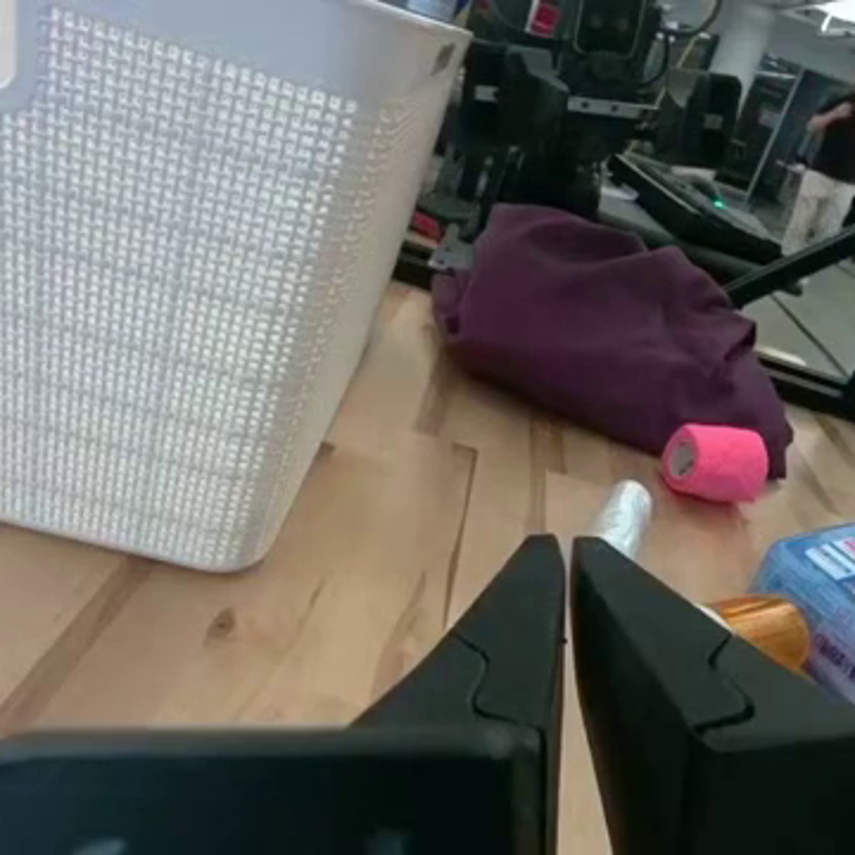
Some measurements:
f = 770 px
Guess how far the roll @ (716, 461) is from the lens.
A. 11.3 inches B. 54.3 inches C. 32.2 inches D. 19.0 inches
Answer: D.
Width across the roll @ (716, 461), please.
A. 1.0 inches B. 3.5 inches C. 1.9 inches D. 0.5 inches
Answer: C.
What's the biggest dimension of the roll @ (716, 461)?
A. 2.7 inches B. 4.2 inches C. 6.6 inches
Answer: A.
